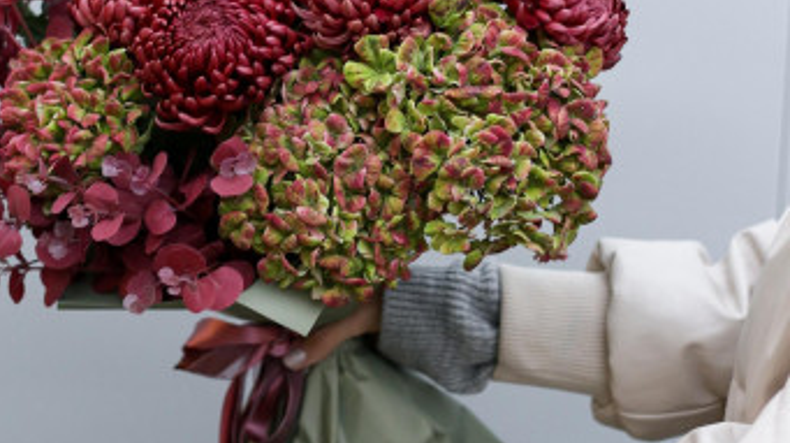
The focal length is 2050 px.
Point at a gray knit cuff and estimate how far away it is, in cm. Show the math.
Position in the image: (445, 323)
Edge pixels: (434, 260), (457, 390)
Span in pixels = sqrt((457 - 434)^2 + (390 - 260)^2) = 132 px
Real span ≈ 9.4 cm
Distance from the camera = focal length * real span / span in pixels = 2050 * 9.4 / 132 = 146.0 cm
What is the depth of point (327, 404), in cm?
141.8
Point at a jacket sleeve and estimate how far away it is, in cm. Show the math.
Position in the image: (635, 330)
Edge pixels: (499, 349), (747, 309)
Span in pixels = sqrt((747 - 499)^2 + (349 - 309)^2) = 251 px
Real span ≈ 18.1 cm
Distance from the camera = focal length * real span / span in pixels = 2050 * 18.1 / 251 = 147.8 cm
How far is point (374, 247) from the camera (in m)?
1.252
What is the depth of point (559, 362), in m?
1.490
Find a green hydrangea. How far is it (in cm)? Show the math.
Position in the image: (489, 128)
Edge pixels: (422, 35), (573, 240)
Span in pixels = sqrt((573 - 422)^2 + (240 - 35)^2) = 255 px
Real span ≈ 15.3 cm
Distance from the camera = focal length * real span / span in pixels = 2050 * 15.3 / 255 = 123.0 cm
